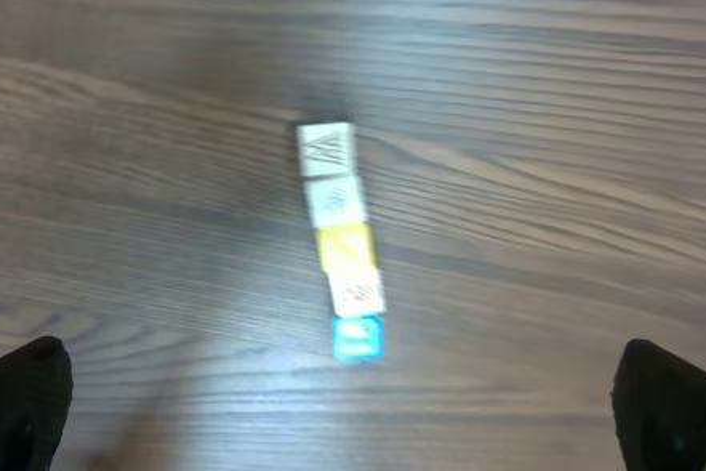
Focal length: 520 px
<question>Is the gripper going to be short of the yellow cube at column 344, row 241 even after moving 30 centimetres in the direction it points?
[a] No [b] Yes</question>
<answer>a</answer>
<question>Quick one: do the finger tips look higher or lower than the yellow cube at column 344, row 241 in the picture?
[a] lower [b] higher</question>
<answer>a</answer>
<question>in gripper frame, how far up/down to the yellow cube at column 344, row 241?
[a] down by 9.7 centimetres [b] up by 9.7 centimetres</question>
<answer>a</answer>
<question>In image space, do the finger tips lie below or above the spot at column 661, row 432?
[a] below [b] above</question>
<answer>b</answer>
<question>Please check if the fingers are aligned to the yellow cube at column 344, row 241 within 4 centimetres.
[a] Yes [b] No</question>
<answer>b</answer>
